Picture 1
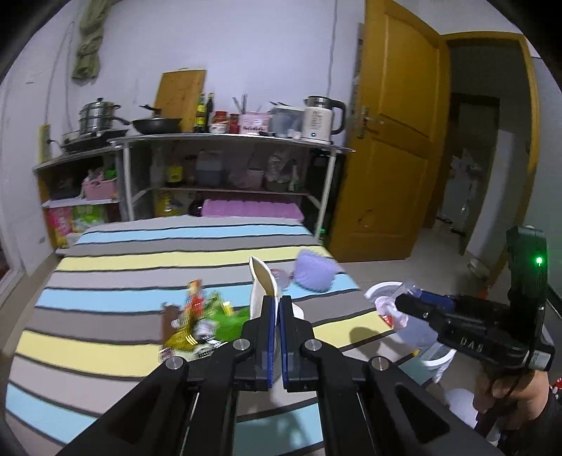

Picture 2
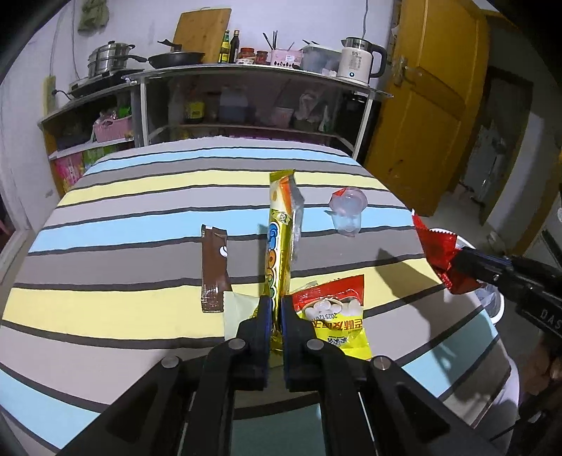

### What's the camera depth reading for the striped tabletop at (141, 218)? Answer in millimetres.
211 mm

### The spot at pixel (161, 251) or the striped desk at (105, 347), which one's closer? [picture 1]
The striped desk at (105, 347)

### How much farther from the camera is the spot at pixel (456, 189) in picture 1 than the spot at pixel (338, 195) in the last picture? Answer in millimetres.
2154 mm

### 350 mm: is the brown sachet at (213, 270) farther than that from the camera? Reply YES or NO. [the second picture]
NO

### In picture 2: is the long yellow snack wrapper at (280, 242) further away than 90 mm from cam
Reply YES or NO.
YES

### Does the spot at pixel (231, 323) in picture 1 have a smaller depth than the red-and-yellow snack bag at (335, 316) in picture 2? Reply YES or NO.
NO

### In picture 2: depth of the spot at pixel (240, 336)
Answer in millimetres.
88 mm

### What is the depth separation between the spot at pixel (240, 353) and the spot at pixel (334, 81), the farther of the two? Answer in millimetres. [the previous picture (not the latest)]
1056 mm

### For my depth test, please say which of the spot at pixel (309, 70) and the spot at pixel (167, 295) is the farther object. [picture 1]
The spot at pixel (309, 70)

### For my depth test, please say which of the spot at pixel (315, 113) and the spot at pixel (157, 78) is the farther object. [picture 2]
The spot at pixel (315, 113)

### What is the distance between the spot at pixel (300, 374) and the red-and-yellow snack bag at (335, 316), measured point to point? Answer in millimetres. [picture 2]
68 mm

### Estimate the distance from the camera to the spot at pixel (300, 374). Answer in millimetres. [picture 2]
67 mm

